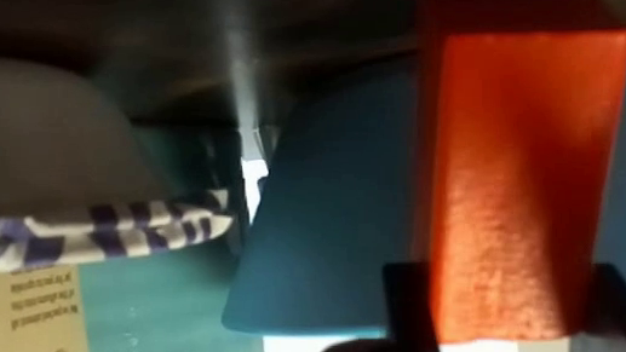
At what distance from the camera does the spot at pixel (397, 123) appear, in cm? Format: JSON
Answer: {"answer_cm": 21.3}
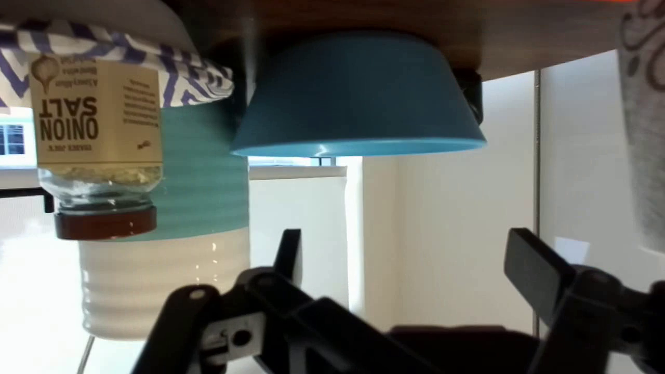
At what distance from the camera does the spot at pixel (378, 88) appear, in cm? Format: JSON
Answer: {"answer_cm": 19.7}
